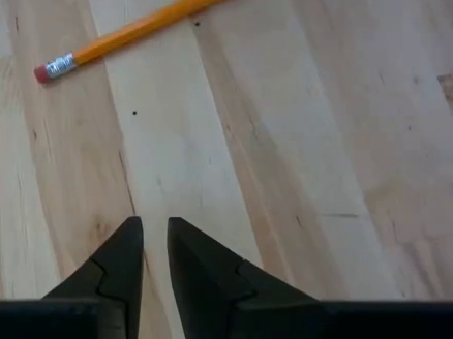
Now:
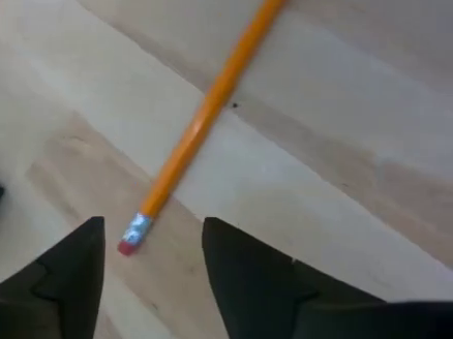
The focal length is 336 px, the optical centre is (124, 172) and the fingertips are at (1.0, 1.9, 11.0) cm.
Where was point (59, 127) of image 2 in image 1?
out of view
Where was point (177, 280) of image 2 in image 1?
[64, 123]
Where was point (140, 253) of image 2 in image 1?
[50, 87]
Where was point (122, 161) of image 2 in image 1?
[85, 14]
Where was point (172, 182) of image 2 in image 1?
[110, 46]
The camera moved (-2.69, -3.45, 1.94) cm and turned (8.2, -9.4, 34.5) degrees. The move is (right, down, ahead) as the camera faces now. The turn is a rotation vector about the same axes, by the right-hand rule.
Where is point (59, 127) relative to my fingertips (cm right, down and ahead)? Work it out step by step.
Match in image 1: out of view, so can't triangulate
Depth ≈ 17.4 cm
Right of the camera = (x − centre x) × depth ÷ focal length = (59 − 124) × 17.4 ÷ 336 = -3.4 cm
Down from the camera = (y − centre y) × depth ÷ focal length = (127 − 172) × 17.4 ÷ 336 = -2.3 cm
From the fingertips = (right, down, depth) − fingertips = (-3.4, -2.3, 17.4) − (1.0, 1.9, 11.0) = (-4.4, -4.2, 6.4) cm
Would closing now pinch that exact spot? no
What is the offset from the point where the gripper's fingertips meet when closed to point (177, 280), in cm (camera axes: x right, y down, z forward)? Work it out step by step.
Match in image 1: (64, 123)
Lens distortion: small
Without the rotation = (64, 123) rotated by (-8.2, 9.4, -34.5) degrees = (114, 195)
Parallax in y = 195 − 280 = -85 px
Pixels from centre = 195 − 172 = 23 px
Depth = (focal length × move down − pixels from centre × move ahead) ÷ parallax = (336 × (-3.45) − 23 × 1.94) ÷ (-85) = (-1159.2 − 44.62) ÷ (-85) = -1203.82 ÷ (-85) = 14.2 cm
Right of the camera = (x − centre x) × depth ÷ focal length = (177 − 124) × 14.2 ÷ 336 = 2.2 cm
Down from the camera = (y − centre y) × depth ÷ focal length = (280 − 172) × 14.2 ÷ 336 = 4.6 cm
From the fingertips = (right, down, depth) − fingertips = (2.2, 4.6, 14.2) − (1.0, 1.9, 11.0) = (1.2, 2.7, 3.2) cm
Would closing now pinch that exact spot? no
